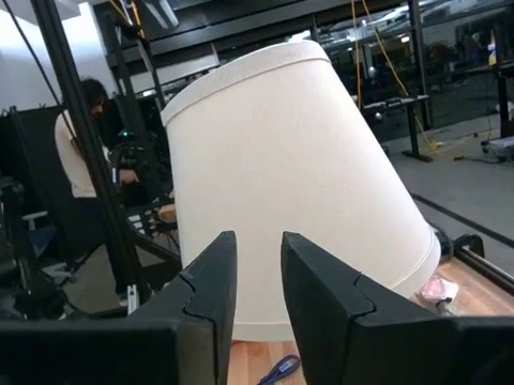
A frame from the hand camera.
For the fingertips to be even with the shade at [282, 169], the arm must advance 14.6 cm.
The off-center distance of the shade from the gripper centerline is 2.6 cm to the right.
